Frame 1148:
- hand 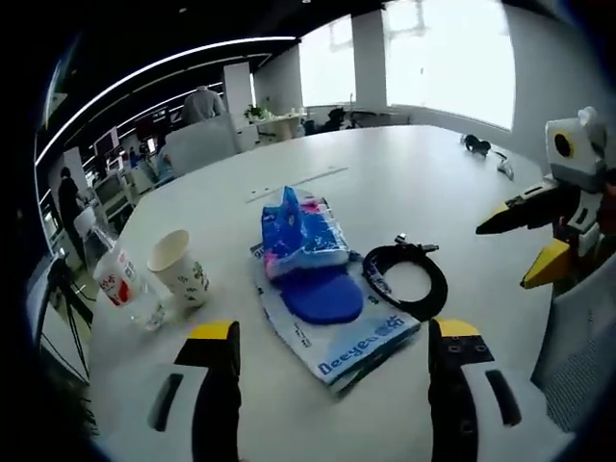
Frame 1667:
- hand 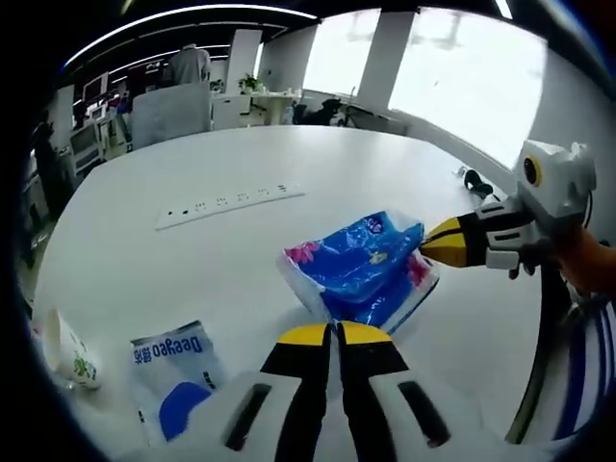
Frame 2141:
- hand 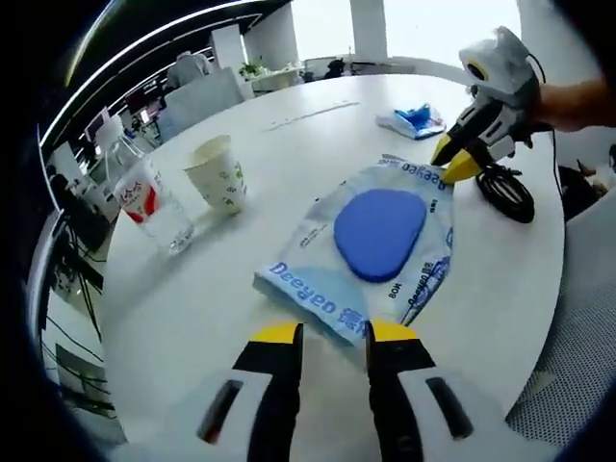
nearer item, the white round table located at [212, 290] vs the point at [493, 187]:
The white round table located at [212, 290]
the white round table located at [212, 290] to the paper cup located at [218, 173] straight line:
0.113 meters
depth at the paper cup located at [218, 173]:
0.176 meters
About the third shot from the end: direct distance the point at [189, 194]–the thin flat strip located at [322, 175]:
0.434 meters
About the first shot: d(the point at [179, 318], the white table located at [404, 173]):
0.576 meters
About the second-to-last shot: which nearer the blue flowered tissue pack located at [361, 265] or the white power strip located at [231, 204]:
The blue flowered tissue pack
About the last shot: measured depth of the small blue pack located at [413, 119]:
0.323 meters
